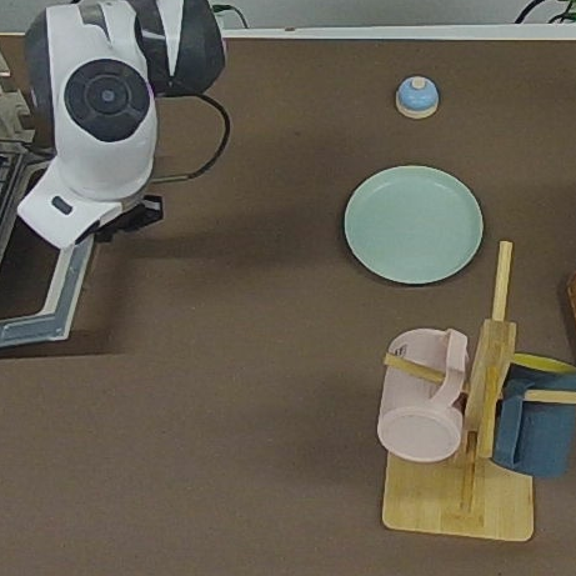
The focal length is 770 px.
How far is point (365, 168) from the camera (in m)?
1.09
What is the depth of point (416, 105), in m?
1.14
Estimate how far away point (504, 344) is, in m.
0.58
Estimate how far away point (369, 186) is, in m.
1.06
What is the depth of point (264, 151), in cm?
110.7
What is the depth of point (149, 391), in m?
0.90
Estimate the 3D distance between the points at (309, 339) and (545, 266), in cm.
32.0
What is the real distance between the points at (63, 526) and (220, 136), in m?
0.54
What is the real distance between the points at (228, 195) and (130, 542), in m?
0.45
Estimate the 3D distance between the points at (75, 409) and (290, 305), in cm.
27.1
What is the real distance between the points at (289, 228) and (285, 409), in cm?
24.7
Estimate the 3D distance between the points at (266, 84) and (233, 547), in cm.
65.9
